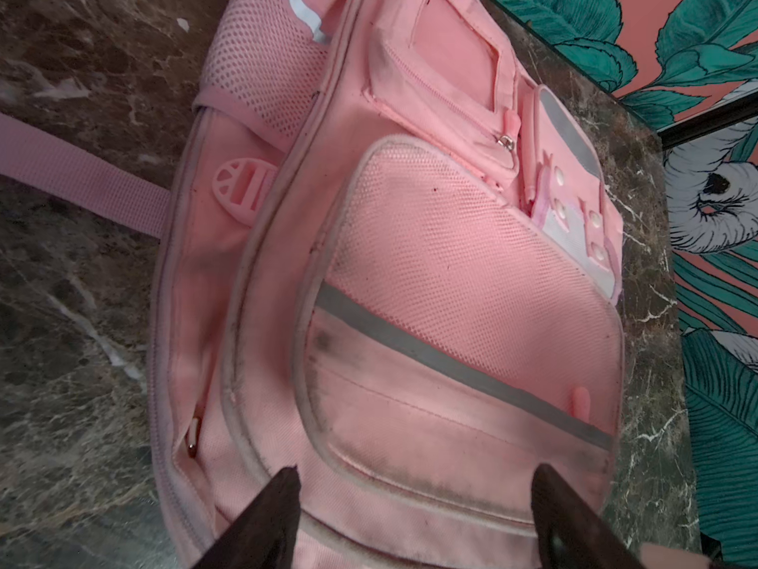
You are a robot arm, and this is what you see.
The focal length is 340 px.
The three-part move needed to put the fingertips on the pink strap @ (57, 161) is 6.6 inches to the left, 2.7 inches up and 4.3 inches forward.
